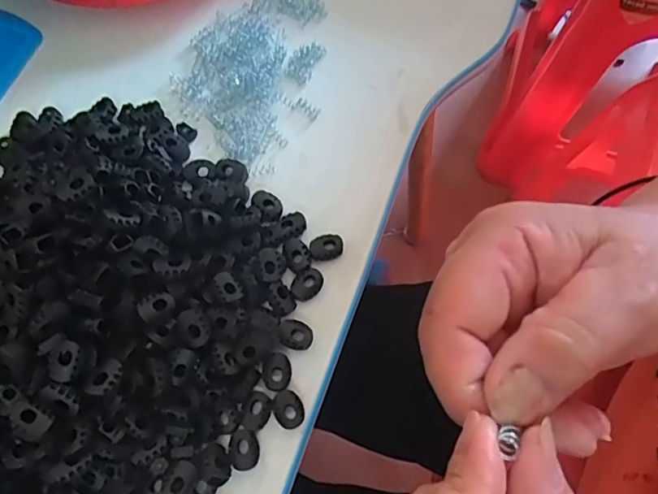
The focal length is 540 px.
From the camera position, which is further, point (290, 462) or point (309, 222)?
point (309, 222)

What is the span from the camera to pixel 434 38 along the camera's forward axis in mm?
729

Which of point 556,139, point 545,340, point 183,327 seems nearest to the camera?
point 545,340

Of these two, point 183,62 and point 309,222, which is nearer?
point 309,222

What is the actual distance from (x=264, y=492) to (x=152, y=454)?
0.07 meters

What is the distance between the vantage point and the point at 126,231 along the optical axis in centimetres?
31.4

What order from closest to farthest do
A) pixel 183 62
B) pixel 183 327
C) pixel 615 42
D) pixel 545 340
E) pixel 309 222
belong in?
pixel 545 340, pixel 183 327, pixel 309 222, pixel 183 62, pixel 615 42

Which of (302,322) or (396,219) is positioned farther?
(396,219)

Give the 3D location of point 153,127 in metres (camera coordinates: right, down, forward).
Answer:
(-0.125, -0.085, 0.390)

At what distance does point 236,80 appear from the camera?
0.41m

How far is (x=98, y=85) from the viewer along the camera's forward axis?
0.40 meters

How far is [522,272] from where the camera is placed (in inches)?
6.55

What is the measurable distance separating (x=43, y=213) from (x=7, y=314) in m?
0.06

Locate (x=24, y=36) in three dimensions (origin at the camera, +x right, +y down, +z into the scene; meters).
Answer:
(-0.244, -0.168, 0.436)

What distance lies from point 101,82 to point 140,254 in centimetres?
16.2

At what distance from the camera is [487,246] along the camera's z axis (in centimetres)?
17.0

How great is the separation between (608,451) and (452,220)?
1.16 meters

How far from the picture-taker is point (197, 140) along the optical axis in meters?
0.39

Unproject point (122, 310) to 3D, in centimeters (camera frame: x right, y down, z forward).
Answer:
(-11.3, 3.5, 29.8)

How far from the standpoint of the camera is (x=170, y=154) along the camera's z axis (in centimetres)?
37.7

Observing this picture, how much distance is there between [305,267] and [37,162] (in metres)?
0.19

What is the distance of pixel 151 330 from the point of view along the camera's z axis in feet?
0.99
